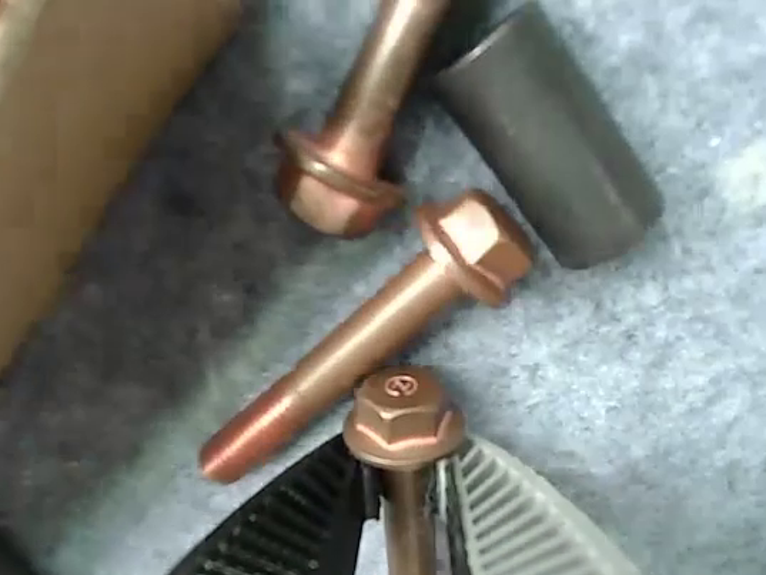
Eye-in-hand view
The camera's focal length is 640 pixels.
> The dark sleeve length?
~0.039 meters
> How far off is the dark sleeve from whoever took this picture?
~0.097 meters
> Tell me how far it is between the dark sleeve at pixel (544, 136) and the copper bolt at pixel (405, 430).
~0.051 meters
